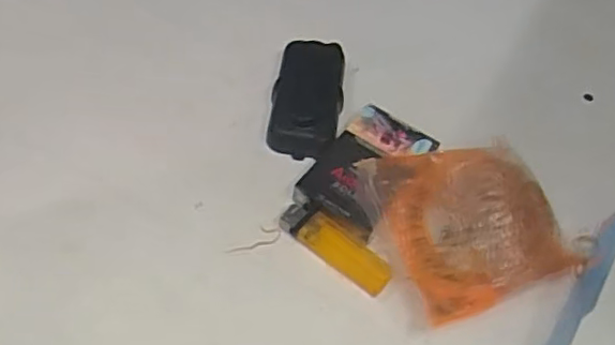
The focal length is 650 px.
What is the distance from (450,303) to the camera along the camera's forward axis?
40.9 centimetres

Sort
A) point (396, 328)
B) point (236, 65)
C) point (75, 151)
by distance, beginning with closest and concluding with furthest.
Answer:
point (396, 328) < point (75, 151) < point (236, 65)

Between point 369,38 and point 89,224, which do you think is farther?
point 369,38

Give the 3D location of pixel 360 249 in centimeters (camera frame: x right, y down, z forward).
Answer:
(3.4, 4.9, 42.3)

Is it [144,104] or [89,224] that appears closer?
[89,224]

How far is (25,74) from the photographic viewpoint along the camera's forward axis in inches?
20.44

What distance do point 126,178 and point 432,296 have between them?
0.22m

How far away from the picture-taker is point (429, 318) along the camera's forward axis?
15.94 inches

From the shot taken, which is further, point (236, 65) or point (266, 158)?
point (236, 65)

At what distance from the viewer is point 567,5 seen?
0.59 meters

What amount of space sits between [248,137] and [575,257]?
0.24 meters

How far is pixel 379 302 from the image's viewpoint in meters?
0.41

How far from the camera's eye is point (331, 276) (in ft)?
1.37

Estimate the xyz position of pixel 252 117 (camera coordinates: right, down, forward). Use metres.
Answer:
(-0.042, -0.042, 0.494)

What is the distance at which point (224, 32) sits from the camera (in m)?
0.55

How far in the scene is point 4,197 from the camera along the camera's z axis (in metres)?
0.44

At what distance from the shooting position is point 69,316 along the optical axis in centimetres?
39.6

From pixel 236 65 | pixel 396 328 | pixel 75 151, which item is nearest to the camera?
pixel 396 328

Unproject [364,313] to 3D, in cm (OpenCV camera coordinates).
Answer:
(3.5, 8.7, 40.5)

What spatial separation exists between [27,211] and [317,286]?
0.20 meters

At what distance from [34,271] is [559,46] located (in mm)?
442

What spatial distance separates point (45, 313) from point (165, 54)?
237 millimetres

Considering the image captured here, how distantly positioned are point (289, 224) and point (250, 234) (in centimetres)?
2.7
